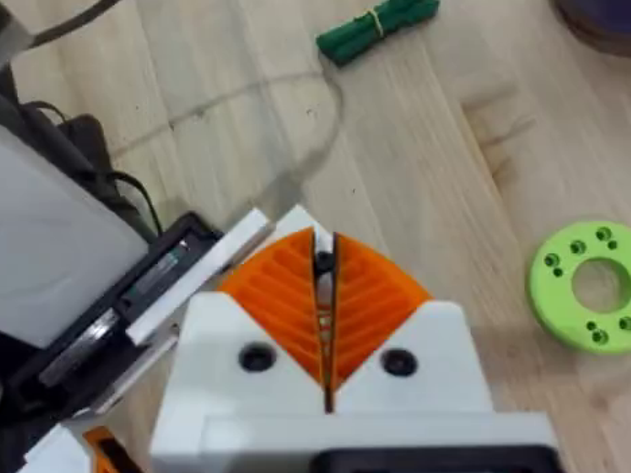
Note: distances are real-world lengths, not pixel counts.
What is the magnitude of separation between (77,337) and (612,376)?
323mm

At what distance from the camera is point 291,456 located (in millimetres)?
96

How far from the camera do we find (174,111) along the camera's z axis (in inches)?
16.33

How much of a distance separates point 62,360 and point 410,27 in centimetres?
34.2

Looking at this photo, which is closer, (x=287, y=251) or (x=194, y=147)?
(x=287, y=251)

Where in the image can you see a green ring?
(600, 286)

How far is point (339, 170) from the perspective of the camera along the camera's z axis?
382mm

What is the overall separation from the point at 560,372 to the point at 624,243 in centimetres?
9.6

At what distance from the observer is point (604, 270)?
0.34 meters

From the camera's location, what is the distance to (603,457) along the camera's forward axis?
0.32 meters

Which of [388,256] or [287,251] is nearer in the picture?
[287,251]

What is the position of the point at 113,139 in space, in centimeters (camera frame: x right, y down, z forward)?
(-17.2, -8.3, 42.0)

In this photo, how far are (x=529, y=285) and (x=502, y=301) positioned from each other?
23 millimetres

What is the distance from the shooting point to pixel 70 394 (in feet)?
0.68

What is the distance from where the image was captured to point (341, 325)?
0.14 m

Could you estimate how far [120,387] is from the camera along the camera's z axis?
228 millimetres

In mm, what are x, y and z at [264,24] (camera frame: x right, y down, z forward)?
(-43, -179, 414)

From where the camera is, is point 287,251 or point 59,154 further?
point 59,154
